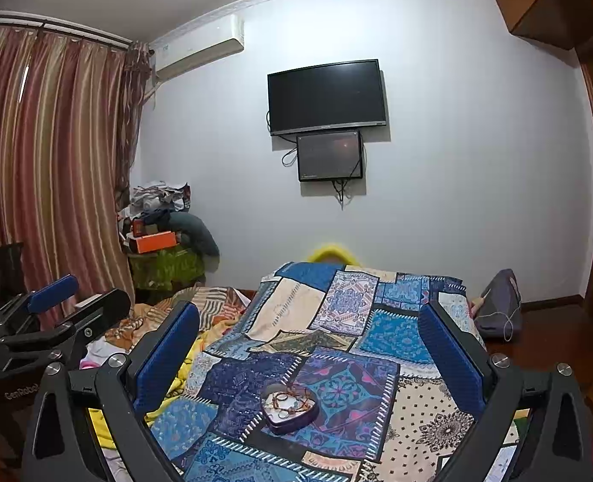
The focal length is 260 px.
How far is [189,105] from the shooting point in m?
1.817

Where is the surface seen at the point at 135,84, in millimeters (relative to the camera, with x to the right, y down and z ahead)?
(-1493, -1406, 1773)

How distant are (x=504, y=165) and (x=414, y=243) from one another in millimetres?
811

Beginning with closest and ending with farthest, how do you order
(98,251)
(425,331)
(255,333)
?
(425,331) → (255,333) → (98,251)

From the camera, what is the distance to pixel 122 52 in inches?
61.53

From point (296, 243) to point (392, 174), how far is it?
0.773m

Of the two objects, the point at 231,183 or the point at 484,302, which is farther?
the point at 231,183

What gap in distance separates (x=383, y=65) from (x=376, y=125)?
17.10 inches

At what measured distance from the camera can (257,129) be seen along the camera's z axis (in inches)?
66.50

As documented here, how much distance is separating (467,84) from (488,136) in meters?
0.357

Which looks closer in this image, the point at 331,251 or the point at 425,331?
the point at 425,331

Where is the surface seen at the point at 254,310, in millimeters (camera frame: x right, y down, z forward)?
(-137, 226, 838)

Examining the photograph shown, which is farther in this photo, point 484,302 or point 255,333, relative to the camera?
point 484,302

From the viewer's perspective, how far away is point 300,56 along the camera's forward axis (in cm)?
147.4

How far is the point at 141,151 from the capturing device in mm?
2055

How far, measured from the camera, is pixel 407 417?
0.358 meters

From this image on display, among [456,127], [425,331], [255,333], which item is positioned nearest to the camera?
[425,331]

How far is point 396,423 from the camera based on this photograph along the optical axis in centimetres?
35.2

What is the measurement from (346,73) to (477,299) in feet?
5.390

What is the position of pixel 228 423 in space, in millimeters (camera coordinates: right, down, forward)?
(-124, 325, 378)

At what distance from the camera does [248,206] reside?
183.6cm

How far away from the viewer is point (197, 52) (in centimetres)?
155.2

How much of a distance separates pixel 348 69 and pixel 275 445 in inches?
68.54
